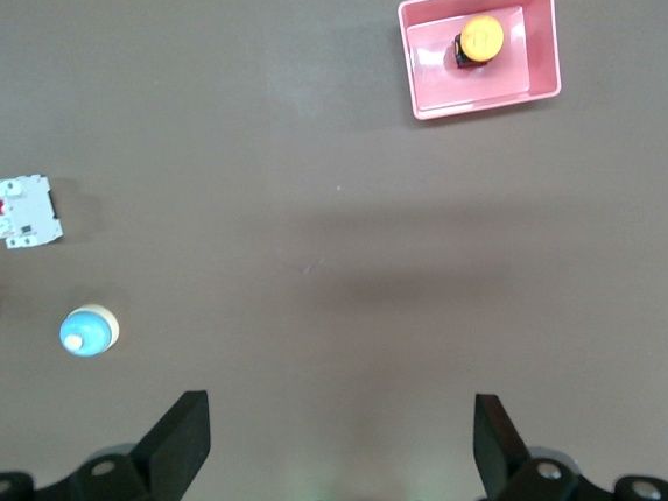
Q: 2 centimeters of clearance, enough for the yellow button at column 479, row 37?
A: no
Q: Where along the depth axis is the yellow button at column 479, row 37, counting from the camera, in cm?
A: roughly 41.3 centimeters
